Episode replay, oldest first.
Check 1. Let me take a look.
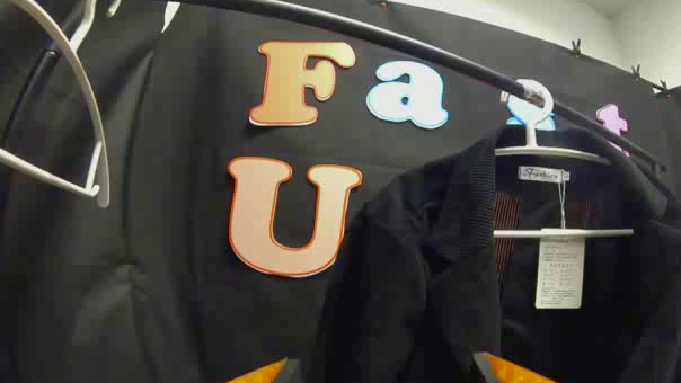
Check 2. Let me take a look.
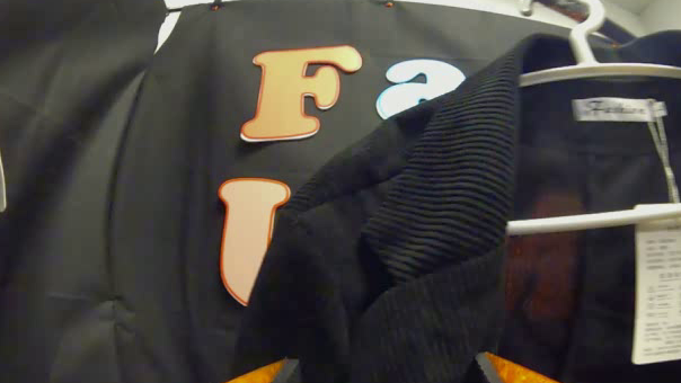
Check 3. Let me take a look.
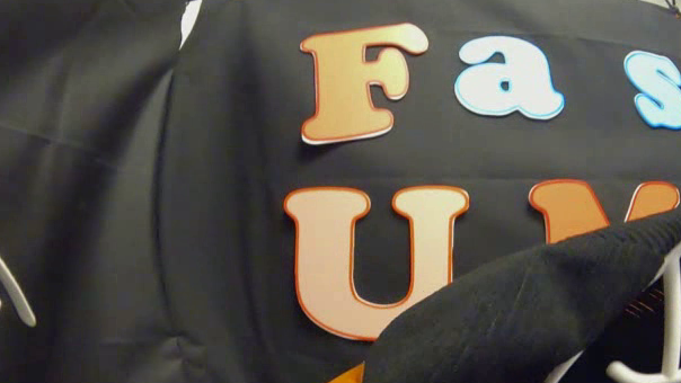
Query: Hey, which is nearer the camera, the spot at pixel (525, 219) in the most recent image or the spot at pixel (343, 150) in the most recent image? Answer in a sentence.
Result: The spot at pixel (525, 219) in the most recent image sits closer.
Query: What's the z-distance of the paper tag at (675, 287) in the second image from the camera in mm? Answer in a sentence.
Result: I'd say 110 millimeters.
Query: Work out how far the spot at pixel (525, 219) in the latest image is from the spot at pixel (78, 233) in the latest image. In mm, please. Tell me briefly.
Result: ~801 millimeters
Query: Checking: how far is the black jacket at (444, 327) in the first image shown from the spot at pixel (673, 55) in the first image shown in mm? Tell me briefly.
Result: Straight line: 2507 millimeters.
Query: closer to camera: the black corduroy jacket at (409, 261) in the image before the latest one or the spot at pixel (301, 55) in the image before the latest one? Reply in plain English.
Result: Closer: the black corduroy jacket at (409, 261) in the image before the latest one
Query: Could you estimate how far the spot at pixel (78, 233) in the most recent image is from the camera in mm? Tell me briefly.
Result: About 518 millimeters.
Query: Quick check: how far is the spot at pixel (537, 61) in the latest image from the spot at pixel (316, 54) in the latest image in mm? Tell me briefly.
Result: Close to 501 millimeters.
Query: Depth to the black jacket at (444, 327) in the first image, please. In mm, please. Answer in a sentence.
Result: Its depth is about 283 millimeters.
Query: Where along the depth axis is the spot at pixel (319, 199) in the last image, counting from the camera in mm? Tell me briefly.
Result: Looks like 675 millimeters.
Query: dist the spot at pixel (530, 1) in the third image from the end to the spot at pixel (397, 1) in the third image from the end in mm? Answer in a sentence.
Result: The distance is about 1150 millimeters.
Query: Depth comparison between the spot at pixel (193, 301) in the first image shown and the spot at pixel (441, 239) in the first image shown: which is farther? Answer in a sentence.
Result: The spot at pixel (193, 301) in the first image shown sits farther back.
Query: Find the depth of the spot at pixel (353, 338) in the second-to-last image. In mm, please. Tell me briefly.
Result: Roughly 135 millimeters.
